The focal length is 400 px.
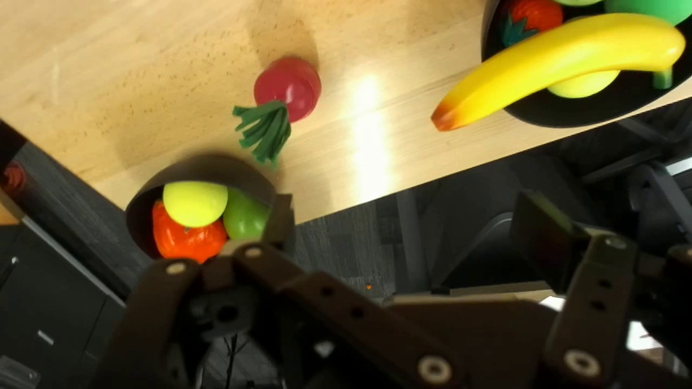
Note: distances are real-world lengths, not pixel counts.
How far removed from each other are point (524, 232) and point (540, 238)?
0.039ft

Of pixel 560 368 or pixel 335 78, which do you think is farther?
pixel 335 78

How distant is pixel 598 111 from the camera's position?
1.087ft

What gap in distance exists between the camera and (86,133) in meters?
0.402

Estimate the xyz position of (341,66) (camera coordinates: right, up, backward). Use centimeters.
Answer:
(-0.5, 11.4, -34.7)

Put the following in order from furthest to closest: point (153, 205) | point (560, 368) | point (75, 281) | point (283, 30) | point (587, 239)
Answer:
point (75, 281), point (153, 205), point (283, 30), point (587, 239), point (560, 368)

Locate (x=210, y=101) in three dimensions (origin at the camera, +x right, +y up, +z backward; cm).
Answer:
(-12.9, 8.9, -37.5)

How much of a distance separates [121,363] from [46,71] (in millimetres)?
391

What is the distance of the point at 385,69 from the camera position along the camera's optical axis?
1.140ft

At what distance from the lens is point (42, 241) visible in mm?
1734

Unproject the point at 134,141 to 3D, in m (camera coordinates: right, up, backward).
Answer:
(-0.218, 0.057, -0.407)

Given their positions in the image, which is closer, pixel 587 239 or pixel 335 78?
pixel 587 239

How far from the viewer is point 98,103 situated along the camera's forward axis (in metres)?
0.378

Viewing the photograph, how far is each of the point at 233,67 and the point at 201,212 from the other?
14.5 centimetres

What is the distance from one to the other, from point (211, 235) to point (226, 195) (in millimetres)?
57

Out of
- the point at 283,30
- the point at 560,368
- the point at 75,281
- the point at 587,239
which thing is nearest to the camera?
the point at 560,368

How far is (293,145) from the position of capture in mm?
410

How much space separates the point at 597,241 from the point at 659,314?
2.5 centimetres

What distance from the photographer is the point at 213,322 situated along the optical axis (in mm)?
102

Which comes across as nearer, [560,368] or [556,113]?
[560,368]

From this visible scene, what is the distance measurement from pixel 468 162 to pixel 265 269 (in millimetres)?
352

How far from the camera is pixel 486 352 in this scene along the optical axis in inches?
3.13

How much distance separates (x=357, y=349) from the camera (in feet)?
0.241
